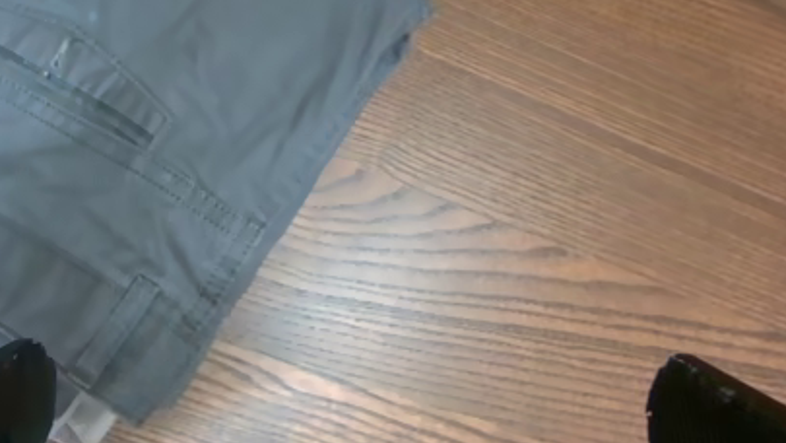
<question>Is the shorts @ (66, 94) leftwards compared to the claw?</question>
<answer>Yep.</answer>
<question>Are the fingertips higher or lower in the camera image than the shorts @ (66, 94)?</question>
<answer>Lower.</answer>
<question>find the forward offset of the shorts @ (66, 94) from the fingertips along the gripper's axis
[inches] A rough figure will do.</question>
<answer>8 in.</answer>
